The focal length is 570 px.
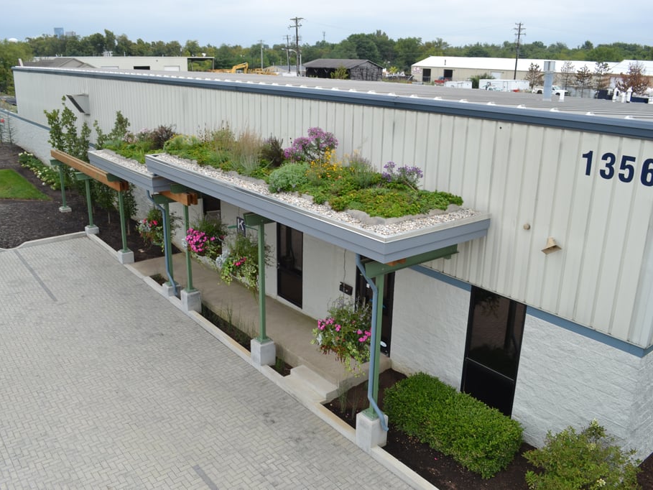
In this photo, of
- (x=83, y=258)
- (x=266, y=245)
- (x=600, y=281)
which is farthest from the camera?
(x=83, y=258)

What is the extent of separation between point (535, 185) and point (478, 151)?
0.99 meters

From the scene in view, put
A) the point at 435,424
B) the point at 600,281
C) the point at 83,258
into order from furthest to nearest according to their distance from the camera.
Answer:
the point at 83,258, the point at 435,424, the point at 600,281

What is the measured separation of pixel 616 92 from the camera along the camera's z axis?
61.9 ft

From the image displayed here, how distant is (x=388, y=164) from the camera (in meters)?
8.92

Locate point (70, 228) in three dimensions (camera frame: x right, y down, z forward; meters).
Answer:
(-8.45, -0.53, 18.84)

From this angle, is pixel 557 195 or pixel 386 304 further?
pixel 386 304

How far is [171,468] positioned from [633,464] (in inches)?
240

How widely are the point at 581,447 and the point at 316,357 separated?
4.97 metres

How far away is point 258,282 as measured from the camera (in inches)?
430

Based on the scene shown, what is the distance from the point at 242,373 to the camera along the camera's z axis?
10.3 metres

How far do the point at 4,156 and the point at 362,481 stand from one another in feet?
101

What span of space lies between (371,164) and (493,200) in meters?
2.53

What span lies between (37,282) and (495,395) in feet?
37.8

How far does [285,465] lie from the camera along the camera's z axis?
7907mm

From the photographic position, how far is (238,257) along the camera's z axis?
10905 millimetres

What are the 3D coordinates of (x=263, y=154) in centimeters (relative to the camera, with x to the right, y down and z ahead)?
(-119, -170, 1074)

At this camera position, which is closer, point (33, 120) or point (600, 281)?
point (600, 281)

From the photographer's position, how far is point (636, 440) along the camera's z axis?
7241 mm

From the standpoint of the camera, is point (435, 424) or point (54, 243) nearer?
point (435, 424)

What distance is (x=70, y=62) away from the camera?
128ft

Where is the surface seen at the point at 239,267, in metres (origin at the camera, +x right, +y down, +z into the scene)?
(-1.67, 0.43, 10.94)

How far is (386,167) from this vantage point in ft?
29.4
